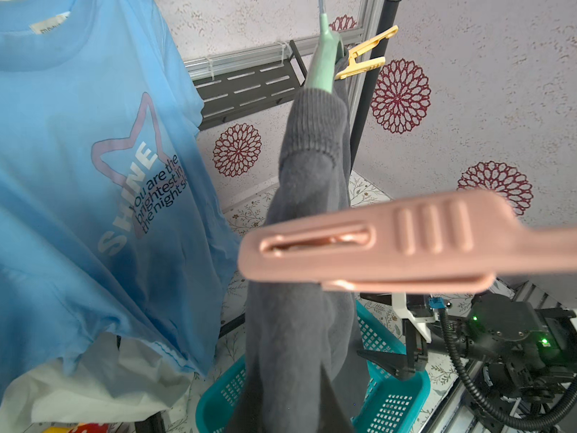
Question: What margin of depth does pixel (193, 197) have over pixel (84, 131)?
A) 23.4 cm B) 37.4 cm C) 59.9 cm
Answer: A) 23.4 cm

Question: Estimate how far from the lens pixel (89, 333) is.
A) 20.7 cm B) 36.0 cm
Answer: A) 20.7 cm

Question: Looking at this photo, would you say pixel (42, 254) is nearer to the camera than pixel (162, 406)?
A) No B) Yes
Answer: B) Yes

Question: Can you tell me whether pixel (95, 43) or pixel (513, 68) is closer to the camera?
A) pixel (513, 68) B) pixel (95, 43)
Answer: B) pixel (95, 43)

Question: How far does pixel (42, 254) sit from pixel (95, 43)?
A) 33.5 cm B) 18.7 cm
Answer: B) 18.7 cm

